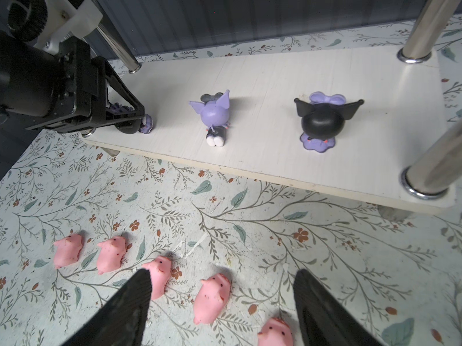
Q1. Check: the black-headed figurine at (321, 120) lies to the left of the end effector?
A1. nope

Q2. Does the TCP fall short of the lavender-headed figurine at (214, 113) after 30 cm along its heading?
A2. nope

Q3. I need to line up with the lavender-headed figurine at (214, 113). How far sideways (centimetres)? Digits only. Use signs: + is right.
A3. -0.7

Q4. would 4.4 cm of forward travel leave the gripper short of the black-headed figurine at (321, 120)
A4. yep

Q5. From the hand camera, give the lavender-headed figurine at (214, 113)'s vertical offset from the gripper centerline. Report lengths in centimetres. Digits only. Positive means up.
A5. 3.9

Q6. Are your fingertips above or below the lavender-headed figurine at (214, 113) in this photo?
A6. below

